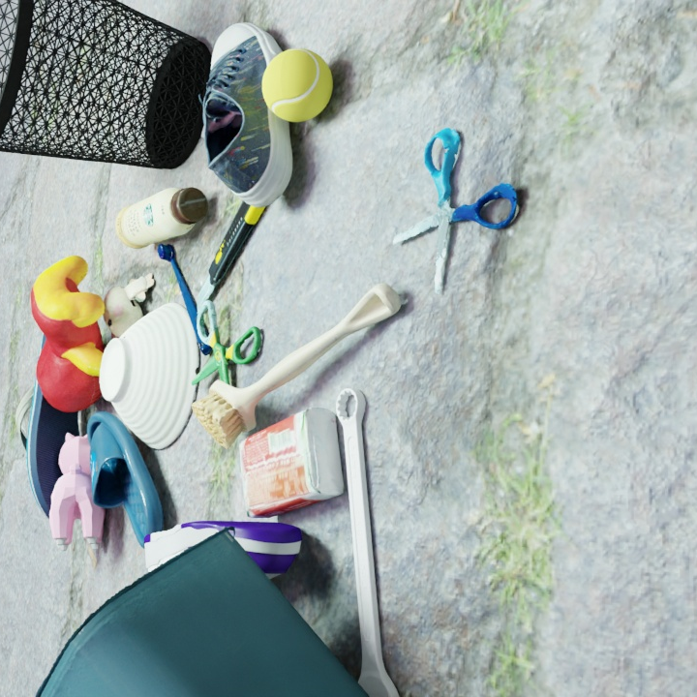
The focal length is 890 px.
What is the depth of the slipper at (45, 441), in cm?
125.4
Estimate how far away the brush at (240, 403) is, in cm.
79.3
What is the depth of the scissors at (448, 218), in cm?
66.3
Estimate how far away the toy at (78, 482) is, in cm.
115.9
